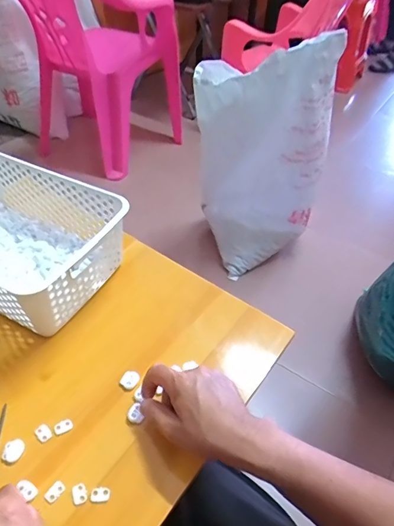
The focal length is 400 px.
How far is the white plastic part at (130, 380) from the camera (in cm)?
49.9
